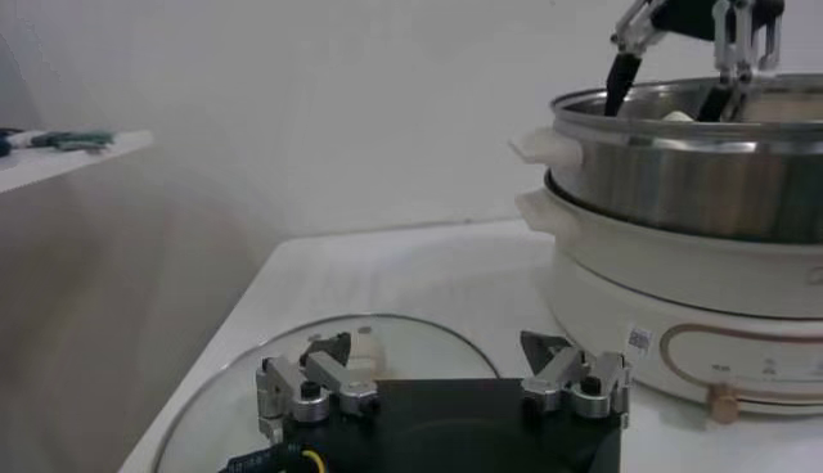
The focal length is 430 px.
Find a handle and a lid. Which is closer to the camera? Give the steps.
Handle: pixel (544, 147), depth ~ 34.6 cm
Lid: pixel (404, 347), depth ~ 42.0 cm
Depths: 34.6 < 42.0
Closer to the camera: handle
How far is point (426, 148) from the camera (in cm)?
67.6
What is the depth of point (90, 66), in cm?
62.8
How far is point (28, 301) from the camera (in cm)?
77.6
